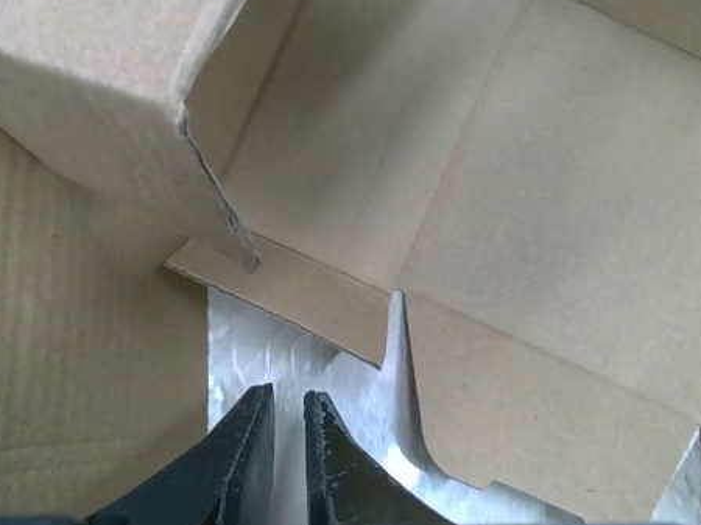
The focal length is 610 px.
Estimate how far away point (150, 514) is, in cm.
7.6
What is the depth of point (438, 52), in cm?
17.9
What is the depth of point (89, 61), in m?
0.069
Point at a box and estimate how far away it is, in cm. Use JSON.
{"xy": [567, 162], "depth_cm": 18.5}
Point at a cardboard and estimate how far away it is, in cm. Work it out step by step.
Location: (466, 142)
Opposite edges: (463, 478), (614, 20)
Size in pixels = √((614 - 463)² + (478 - 20)²) = 482 px
Actual size ≈ 14.3 cm
Distance = focal length · actual size / size in pixels = 610 · 14.3 / 482 = 18.1 cm
